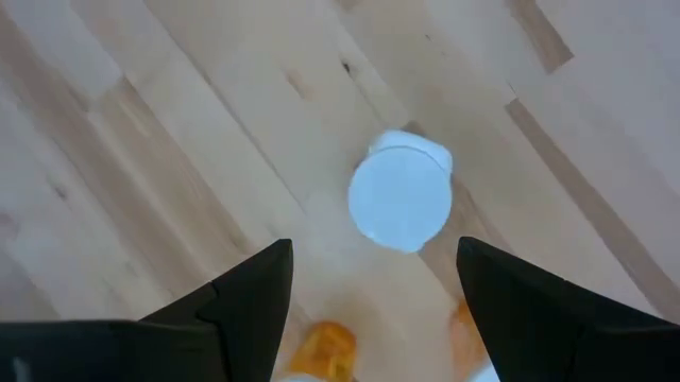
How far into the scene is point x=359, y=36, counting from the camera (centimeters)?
Depth: 20.0 centimeters.
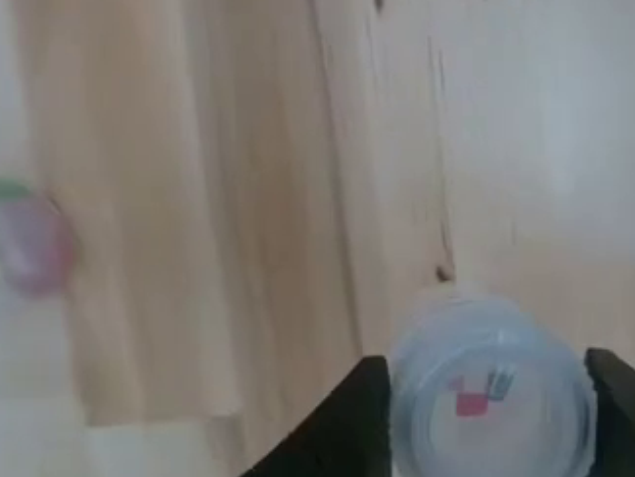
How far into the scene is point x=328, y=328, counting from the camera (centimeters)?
Depth: 17.0 centimeters.
